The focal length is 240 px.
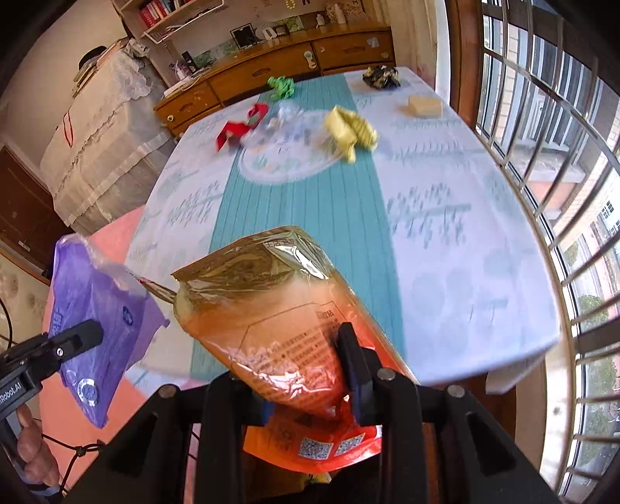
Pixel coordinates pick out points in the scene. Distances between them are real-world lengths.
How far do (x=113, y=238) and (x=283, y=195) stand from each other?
2.717 ft

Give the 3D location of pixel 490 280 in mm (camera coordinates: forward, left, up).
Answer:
(186, -179, -13)

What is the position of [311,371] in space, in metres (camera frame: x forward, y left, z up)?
(0.081, 0.000, -0.038)

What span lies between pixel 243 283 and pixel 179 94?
123.1 centimetres

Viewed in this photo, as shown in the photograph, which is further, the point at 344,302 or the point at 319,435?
the point at 344,302

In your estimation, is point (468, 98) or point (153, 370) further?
point (468, 98)

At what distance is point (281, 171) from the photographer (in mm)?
327

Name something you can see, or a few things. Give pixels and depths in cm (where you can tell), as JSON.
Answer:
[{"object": "orange foil snack bag", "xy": [279, 305], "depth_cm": 8.9}, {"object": "covered cabinet", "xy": [100, 128]}]

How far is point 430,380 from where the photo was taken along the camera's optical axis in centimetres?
17.3

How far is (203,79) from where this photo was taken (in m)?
0.74

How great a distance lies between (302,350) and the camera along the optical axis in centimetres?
8.3

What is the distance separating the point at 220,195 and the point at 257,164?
0.254 ft

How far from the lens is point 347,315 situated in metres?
0.11

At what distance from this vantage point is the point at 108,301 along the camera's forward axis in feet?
0.34

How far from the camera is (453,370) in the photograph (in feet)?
0.55

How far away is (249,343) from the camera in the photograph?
0.08 m

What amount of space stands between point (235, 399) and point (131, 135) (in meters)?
1.38

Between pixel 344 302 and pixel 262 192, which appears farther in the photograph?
pixel 262 192
